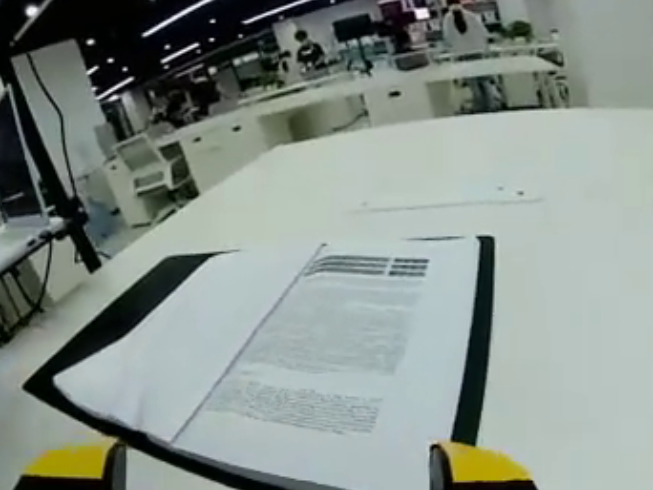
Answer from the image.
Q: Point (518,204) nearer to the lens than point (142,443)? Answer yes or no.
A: No
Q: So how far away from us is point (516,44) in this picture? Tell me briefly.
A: About 435.8cm.
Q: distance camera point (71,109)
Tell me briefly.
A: 381.9cm, roughly.
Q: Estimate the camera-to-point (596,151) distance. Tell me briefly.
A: The camera is 57.6cm from point (596,151).
